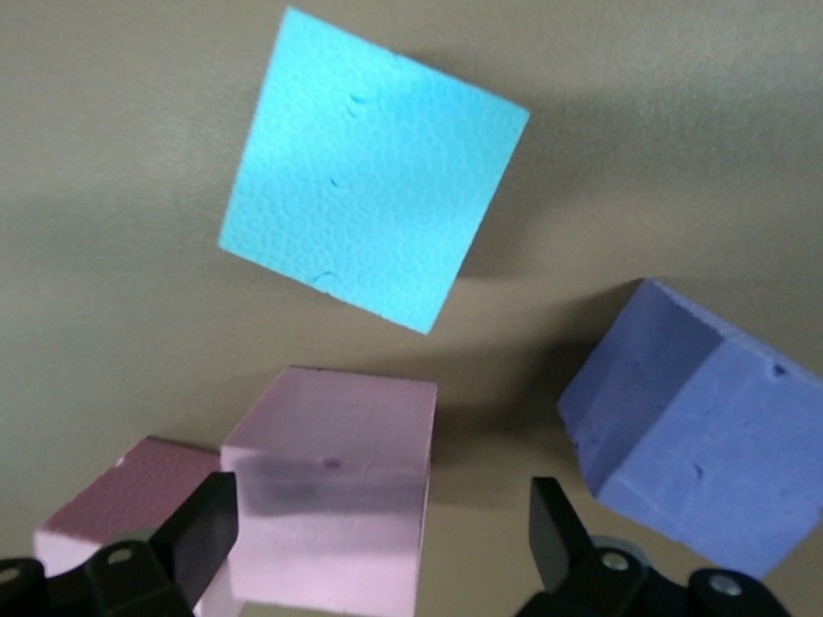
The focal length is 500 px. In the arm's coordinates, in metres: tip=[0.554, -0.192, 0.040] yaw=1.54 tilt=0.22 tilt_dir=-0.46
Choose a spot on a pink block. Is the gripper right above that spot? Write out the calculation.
Pink block: pixel (337, 482)
Going straight down, the gripper lands at: (384, 502)
Gap right in the picture: about -0.011 m
Gap up in the picture: about 0.017 m
Picture right, in the arm's axes = (cos(yaw), sin(yaw)) = (cos(1.54), sin(1.54)) = (0.031, 1.000)
Picture up, in the arm's axes = (-sin(yaw), cos(yaw)) = (-1.000, 0.031)
Move = gap right * picture right + gap up * picture up = -0.011 * (0.031, 1.000) + 0.017 * (-1.000, 0.031) = (-0.017, -0.010) m
Target = tip + move = (0.554, -0.192) + (-0.017, -0.010) = (0.537, -0.202) m
Length of the move = sqrt((-0.017)^2 + (-0.010)^2) = 0.01972 m
Lined up (within 0.02 m)? 0.01972 < 0.02, so yes
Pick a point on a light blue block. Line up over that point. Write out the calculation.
Light blue block: pixel (373, 180)
Going straight down, the gripper lands at: (384, 502)
Gap right in the picture: about 0.005 m, ignoring height (the point only appears left of the landing spot because of the viewpoint)
Gap up in the picture: about 0.103 m
Picture right, in the arm's axes = (cos(yaw), sin(yaw)) = (cos(1.54), sin(1.54)) = (0.031, 1.000)
Picture up, in the arm's axes = (-sin(yaw), cos(yaw)) = (-1.000, 0.031)
Move = gap right * picture right + gap up * picture up = 0.005 * (0.031, 1.000) + 0.103 * (-1.000, 0.031) = (-0.103, 0.008) m
Target = tip + move = (0.554, -0.192) + (-0.103, 0.008) = (0.451, -0.184) m
Length of the move = sqrt((-0.103)^2 + 0.008^2) = 0.103 m
Lined up to begin with (within 0.02 m)? 0.103 >= 0.02, so no
